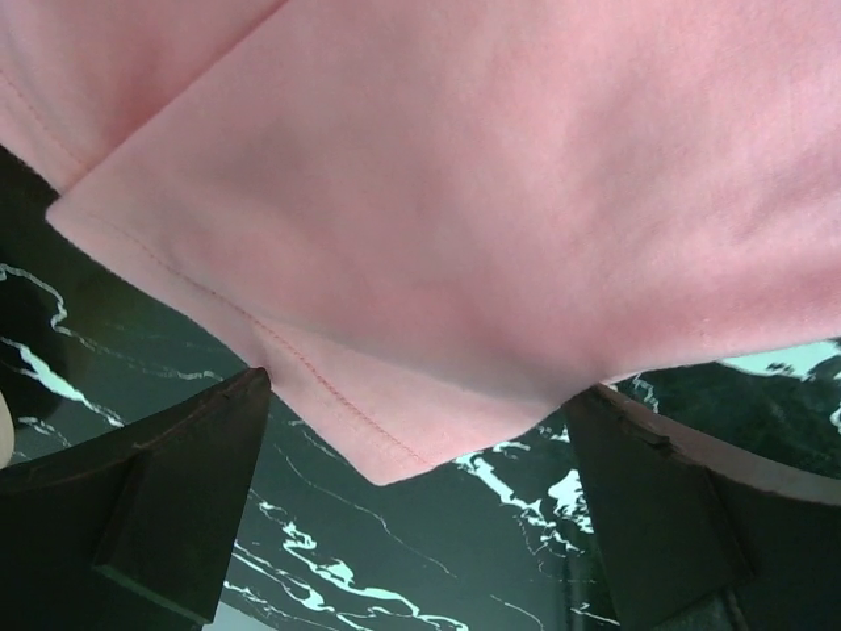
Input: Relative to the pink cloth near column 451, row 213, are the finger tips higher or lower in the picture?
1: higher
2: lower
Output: 2
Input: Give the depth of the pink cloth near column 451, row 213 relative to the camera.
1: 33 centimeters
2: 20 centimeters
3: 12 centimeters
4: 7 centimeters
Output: 3
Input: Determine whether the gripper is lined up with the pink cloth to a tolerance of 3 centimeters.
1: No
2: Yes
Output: 1
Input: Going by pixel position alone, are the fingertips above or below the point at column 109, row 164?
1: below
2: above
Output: 1
